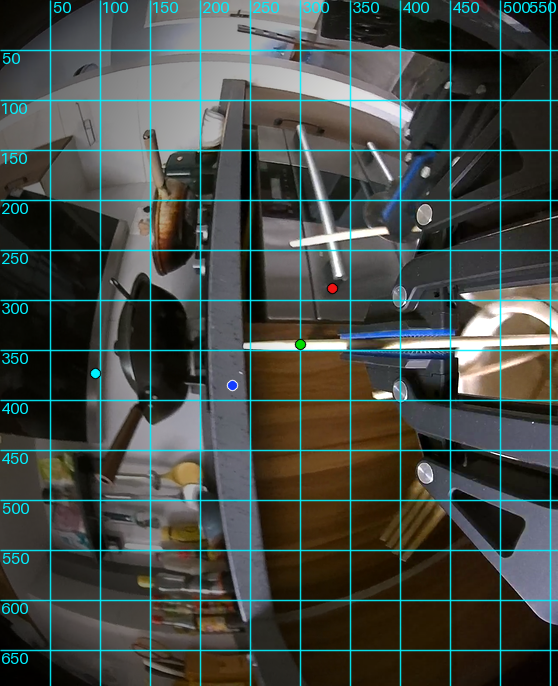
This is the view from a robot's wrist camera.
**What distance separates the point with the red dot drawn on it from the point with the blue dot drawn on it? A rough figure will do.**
0.23 m

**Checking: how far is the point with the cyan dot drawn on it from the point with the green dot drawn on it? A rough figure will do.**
0.87 m

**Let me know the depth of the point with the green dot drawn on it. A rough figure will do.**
0.14 m

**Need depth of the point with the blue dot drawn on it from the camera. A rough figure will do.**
0.31 m

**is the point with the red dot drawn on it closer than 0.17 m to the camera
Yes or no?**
No

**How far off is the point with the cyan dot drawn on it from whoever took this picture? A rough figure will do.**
0.72 m

